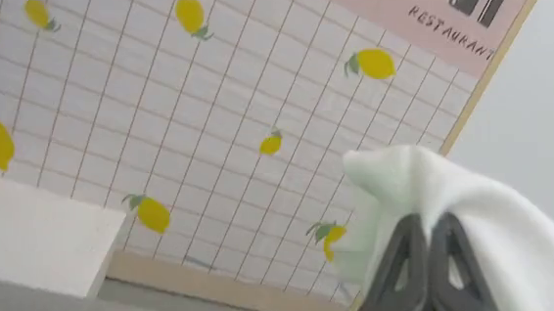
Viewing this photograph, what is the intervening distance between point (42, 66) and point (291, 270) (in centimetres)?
52.4

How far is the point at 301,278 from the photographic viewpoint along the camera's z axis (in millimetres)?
973

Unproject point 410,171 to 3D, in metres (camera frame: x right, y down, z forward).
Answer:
(0.030, 0.003, 0.106)

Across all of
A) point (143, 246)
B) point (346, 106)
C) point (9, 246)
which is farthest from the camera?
point (143, 246)

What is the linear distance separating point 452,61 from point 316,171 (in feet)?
1.023

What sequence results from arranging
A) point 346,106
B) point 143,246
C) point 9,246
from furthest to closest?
1. point 143,246
2. point 346,106
3. point 9,246

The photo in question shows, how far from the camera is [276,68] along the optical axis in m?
0.806

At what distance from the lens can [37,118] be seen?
83.6cm

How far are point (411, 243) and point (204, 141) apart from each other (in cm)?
77.7

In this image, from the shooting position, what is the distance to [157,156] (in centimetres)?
86.3

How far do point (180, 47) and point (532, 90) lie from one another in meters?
0.752

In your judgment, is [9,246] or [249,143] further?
[249,143]

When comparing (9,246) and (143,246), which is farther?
(143,246)

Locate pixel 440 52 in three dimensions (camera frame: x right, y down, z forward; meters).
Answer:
(0.276, -0.182, 0.797)

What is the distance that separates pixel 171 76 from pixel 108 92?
0.096m

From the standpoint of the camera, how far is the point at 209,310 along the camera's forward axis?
3.184 ft

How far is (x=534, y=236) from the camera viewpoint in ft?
0.305

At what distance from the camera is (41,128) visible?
0.842m

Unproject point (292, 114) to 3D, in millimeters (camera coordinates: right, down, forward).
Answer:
(27, -69, 835)

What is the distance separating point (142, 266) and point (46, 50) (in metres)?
0.393

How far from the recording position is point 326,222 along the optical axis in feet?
3.021

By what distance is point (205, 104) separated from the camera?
828 mm
